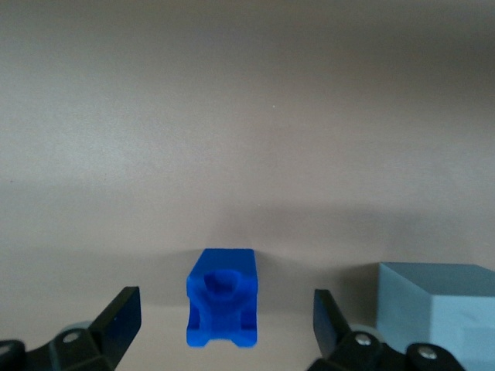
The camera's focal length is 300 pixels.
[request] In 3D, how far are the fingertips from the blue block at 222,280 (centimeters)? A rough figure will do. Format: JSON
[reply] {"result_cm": 4}
